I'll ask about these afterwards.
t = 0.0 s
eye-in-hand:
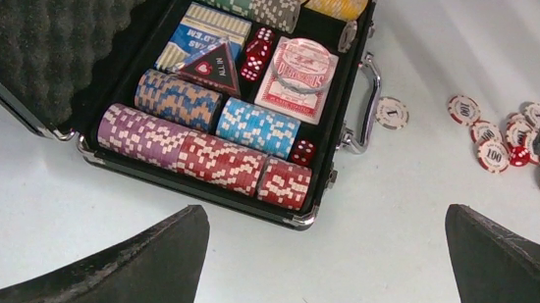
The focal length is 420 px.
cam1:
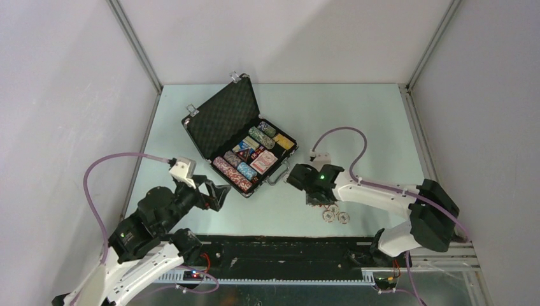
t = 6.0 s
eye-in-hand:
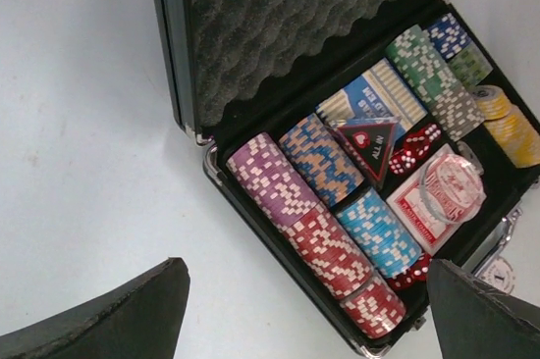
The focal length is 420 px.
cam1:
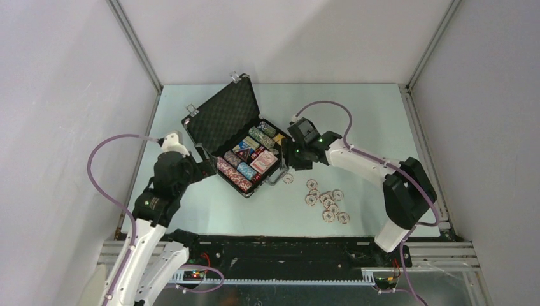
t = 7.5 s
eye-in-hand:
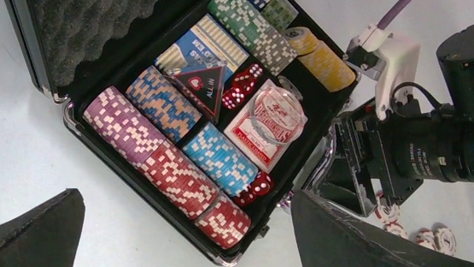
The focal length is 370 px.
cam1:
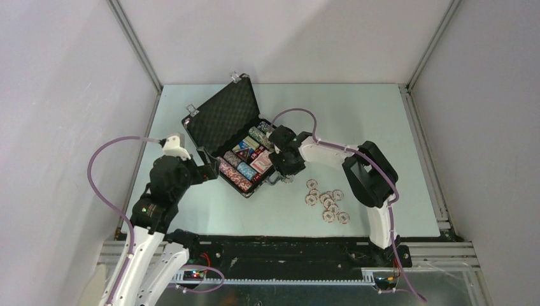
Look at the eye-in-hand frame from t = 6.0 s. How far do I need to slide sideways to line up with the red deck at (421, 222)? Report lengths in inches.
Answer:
Roughly 4.0 inches to the right for the red deck at (421, 222).
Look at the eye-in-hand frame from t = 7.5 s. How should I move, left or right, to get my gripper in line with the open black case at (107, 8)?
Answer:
My answer: left.
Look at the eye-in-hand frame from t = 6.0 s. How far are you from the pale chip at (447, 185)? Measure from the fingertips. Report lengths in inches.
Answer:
My estimate: 10.5 inches.
